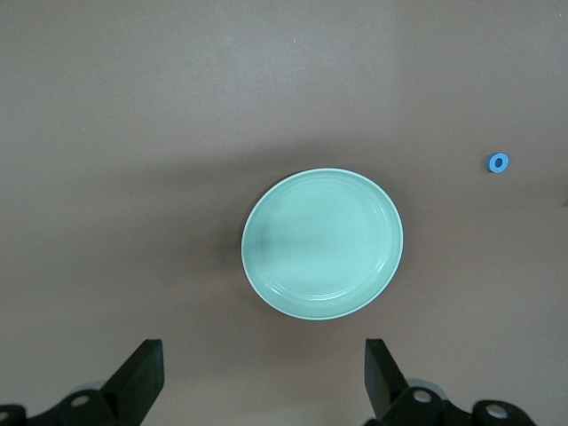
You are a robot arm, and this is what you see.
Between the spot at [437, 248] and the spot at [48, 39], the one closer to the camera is the spot at [48, 39].
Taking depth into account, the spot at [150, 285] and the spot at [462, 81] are 452 mm apart.
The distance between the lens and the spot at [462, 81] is 397 mm.
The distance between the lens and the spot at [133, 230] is 412 mm.
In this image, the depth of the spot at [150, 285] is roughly 435 mm.
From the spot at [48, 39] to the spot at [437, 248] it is 509 mm.
